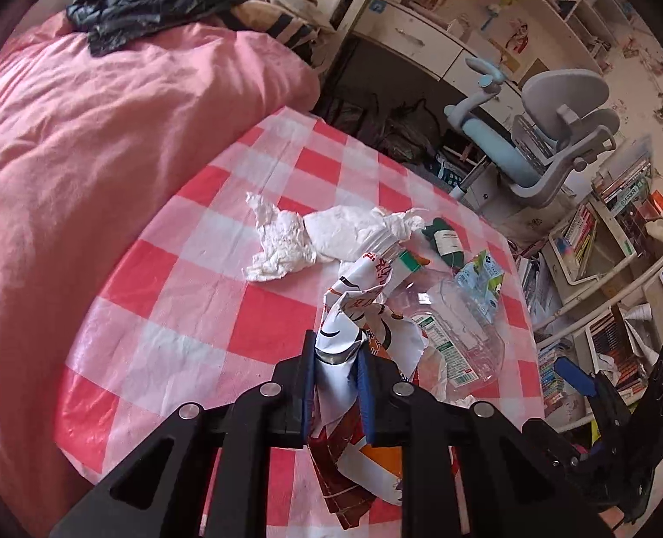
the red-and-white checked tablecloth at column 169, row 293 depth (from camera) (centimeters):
15.4
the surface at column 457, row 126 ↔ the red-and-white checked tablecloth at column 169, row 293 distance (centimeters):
81.5
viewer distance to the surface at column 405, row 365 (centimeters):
13.2
